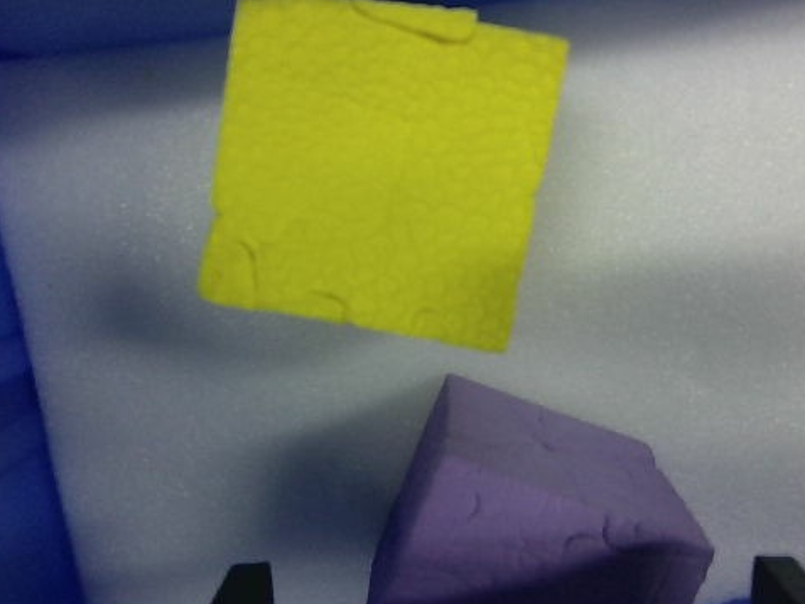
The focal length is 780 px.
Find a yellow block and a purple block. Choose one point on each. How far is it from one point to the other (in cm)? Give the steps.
Yellow block: at (382, 171), depth ≈ 14.3 cm
Purple block: at (542, 552), depth ≈ 15.7 cm
Gap across the image ≈ 8.1 cm
Depth gap = 15.7 - 14.3 = 1.4 cm
Total distance = √(gap across the image² + depth gap²) = √(8.1² + 1.4²) = 8.2 cm
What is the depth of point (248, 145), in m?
0.142
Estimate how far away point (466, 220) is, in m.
0.144
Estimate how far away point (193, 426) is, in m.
0.213
